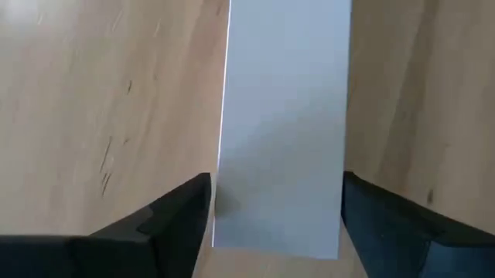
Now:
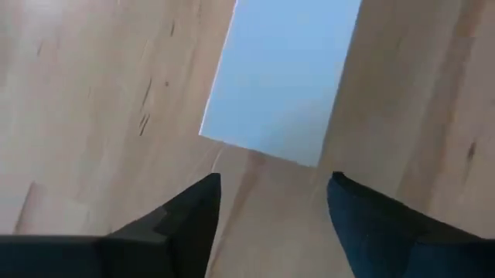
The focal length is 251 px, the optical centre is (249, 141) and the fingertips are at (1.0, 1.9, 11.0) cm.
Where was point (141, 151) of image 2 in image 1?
[104, 210]
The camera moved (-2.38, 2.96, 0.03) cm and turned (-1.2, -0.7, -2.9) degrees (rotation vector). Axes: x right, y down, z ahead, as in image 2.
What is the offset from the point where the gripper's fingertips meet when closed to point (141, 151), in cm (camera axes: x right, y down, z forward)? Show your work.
In image 1: (104, 210)
Lens distortion: small
With the camera's turn undone = (104, 210) rotated by (1.2, 0.7, 2.9) degrees = (106, 197)
Shift in y = 197 − 151 = 46 px
Pixels from centre = 197 − 141 = 56 px
Depth = (focal length × move down − pixels from centre × move ahead) ÷ shift = (251 × 2.96 − 56 × 0.03) ÷ 46 = (742.96 − 1.68) ÷ 46 = 741.28 ÷ 46 = 16.1 cm
Right of the camera = (x − centre x) × depth ÷ focal length = (141 − 249) × 16.1 ÷ 251 = -6.9 cm
Down from the camera = (y − centre y) × depth ÷ focal length = (151 − 141) × 16.1 ÷ 251 = 0.6 cm
From the fingertips = (right, down, depth) − fingertips = (-6.9, 0.6, 16.1) − (1.0, 1.9, 11.0) = (-7.9, -1.3, 5.1) cm
Between the fingers? no
